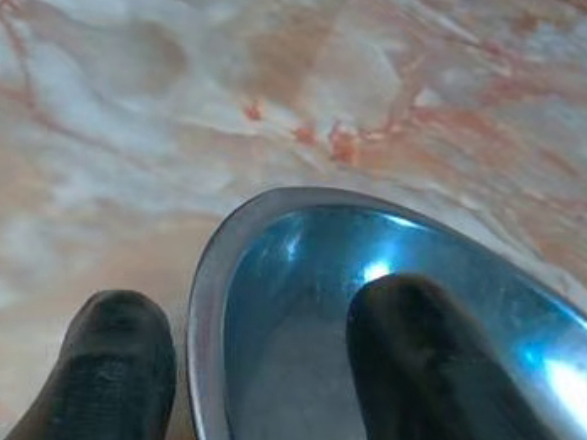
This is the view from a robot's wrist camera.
Query: Work out how far the spot at [243, 260] is from the camera's viewpoint. Roughly is fine.
Result: The spot at [243, 260] sits 145 millimetres from the camera.
Query: Ranking the spot at [407, 127] and the spot at [243, 110] by distance from the camera, which comes out farther?
Result: In this photo, of the spot at [407, 127] and the spot at [243, 110], the more distant one is the spot at [407, 127].
Query: Check: the spot at [319, 302] nearer than 100 millimetres to camera?
Result: No.
